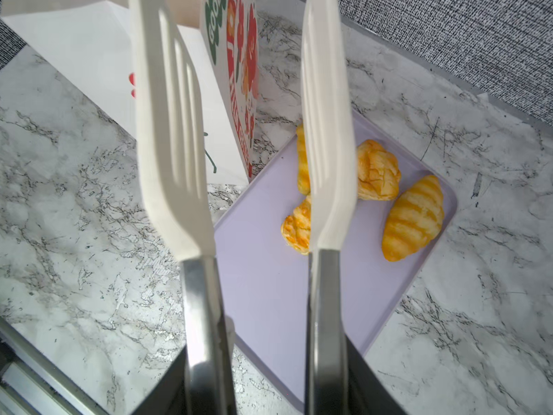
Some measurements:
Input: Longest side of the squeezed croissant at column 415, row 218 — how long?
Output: 111 mm
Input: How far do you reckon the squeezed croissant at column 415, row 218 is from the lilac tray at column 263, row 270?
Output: 226 mm
